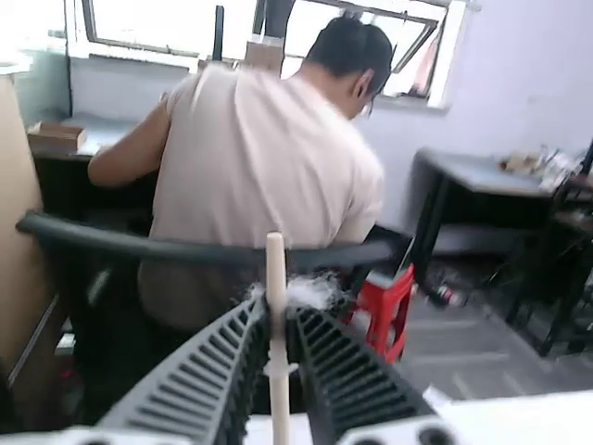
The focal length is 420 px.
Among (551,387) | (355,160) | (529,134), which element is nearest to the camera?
(355,160)

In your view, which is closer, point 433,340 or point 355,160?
point 355,160

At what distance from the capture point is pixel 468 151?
97.76 inches

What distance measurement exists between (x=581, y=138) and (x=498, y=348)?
4.963ft

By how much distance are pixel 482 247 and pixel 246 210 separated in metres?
2.300

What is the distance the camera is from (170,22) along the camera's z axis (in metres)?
1.822

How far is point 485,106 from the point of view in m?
2.379

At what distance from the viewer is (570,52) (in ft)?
7.590

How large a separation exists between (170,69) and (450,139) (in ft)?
5.161

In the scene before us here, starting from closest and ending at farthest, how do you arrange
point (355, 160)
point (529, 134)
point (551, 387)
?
1. point (355, 160)
2. point (551, 387)
3. point (529, 134)

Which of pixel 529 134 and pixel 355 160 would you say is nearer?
pixel 355 160

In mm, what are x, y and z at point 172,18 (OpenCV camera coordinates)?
(-489, -856, 1815)

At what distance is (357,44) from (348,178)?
24.0 centimetres

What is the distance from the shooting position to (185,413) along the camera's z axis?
0.080m

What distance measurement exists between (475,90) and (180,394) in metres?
2.588

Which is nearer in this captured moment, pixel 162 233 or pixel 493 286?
pixel 162 233

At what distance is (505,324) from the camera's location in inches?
80.46

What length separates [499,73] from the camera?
2.308 metres

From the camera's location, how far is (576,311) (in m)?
1.955

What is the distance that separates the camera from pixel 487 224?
2.379m

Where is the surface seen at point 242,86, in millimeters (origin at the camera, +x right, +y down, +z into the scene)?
(-69, -202, 651)

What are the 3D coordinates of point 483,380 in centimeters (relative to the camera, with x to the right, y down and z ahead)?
(78.3, 64.8, 168.8)

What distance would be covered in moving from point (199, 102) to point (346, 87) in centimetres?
27.0
